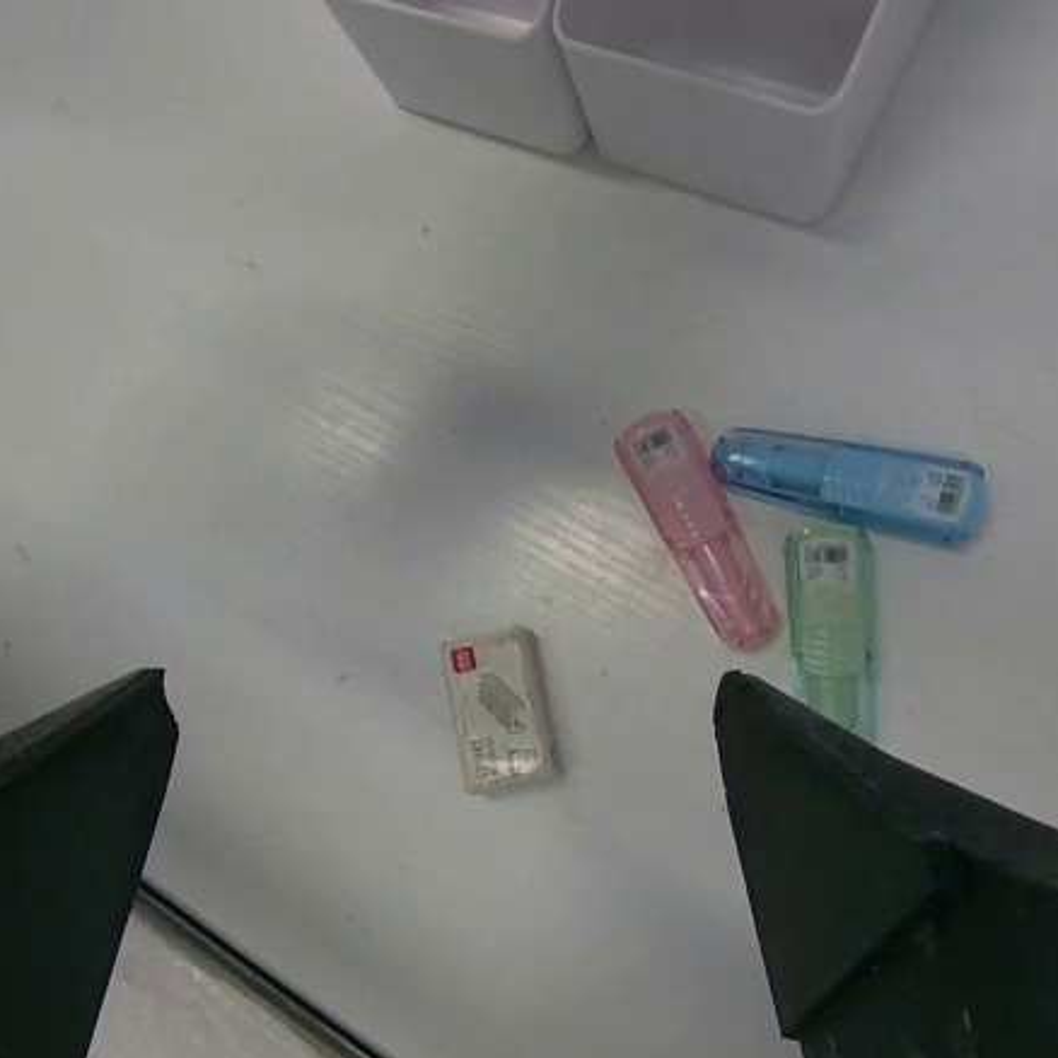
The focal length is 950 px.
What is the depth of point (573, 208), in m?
0.36
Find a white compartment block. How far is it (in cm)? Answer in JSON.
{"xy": [481, 61], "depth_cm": 31.8}
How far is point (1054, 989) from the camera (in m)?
0.06
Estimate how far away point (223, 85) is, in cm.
41.4
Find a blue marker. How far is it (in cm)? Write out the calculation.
Location: (899, 493)
Opposite edges: (712, 463), (984, 508)
Span in pixels = √((984 - 712)² + (508 - 463)²) = 276 px
Physical span ≈ 8.4 cm
Depth = focal length · physical span / span in pixels = 950 · 8.4 / 276 = 28.9 cm
